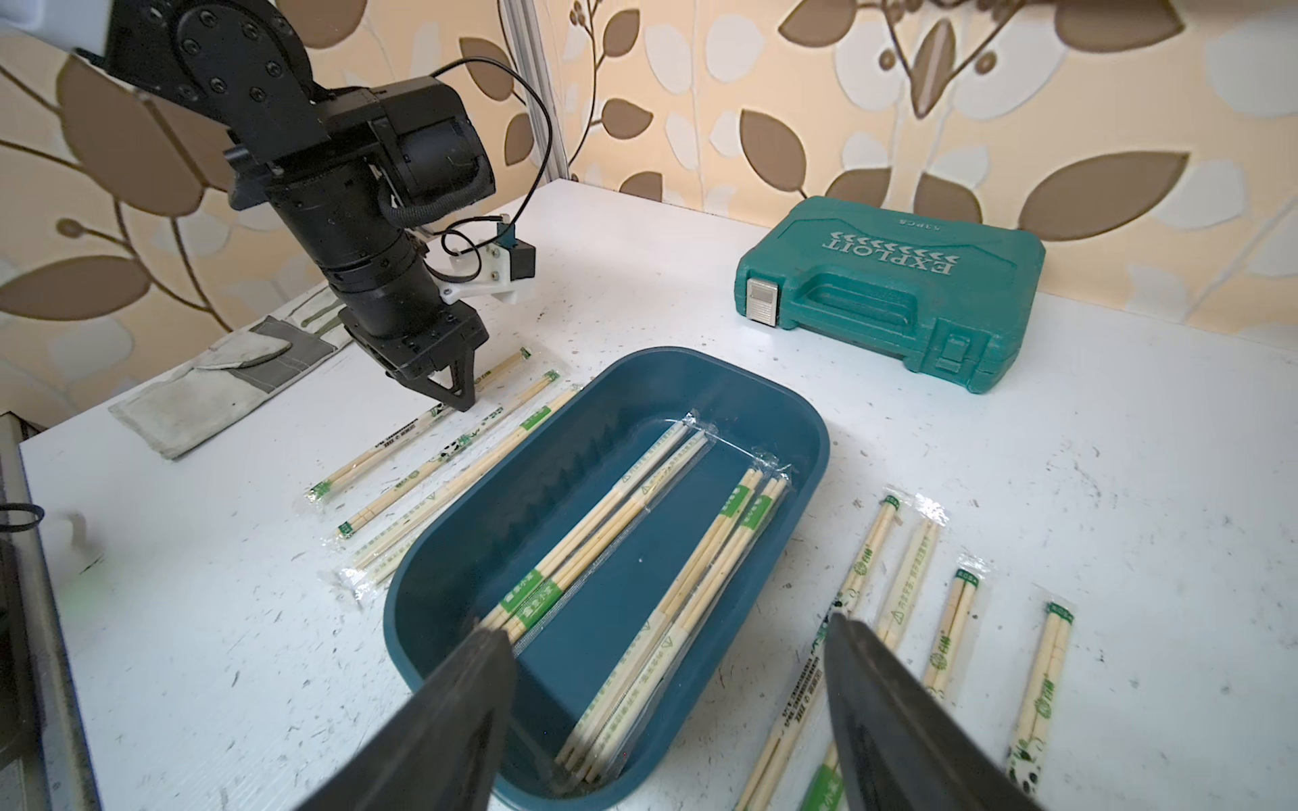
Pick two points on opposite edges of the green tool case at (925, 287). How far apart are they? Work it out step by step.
Physical span ≈ 23.9 cm
Edges: (766, 235), (1027, 321)
Span in pixels = √((1027 - 766)² + (321 - 235)²) = 275 px
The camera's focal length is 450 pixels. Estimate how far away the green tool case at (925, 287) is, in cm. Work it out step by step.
Depth = focal length · physical span / span in pixels = 450 · 23.9 / 275 = 39.1 cm
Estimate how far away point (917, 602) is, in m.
0.267
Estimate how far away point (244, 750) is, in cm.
24.5
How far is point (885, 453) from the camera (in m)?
0.343
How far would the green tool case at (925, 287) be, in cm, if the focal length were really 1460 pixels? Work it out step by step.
Depth = focal length · physical span / span in pixels = 1460 · 23.9 / 275 = 126.9 cm
